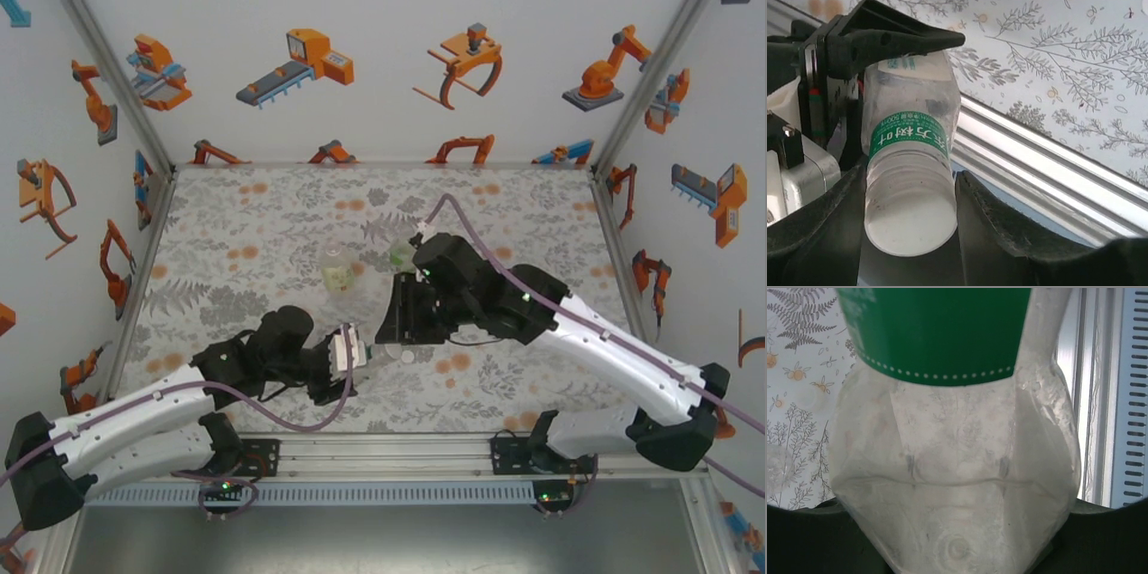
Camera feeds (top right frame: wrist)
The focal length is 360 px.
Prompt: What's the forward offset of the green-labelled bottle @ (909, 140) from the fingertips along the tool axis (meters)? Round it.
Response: The green-labelled bottle @ (909, 140) is 0.02 meters ahead.

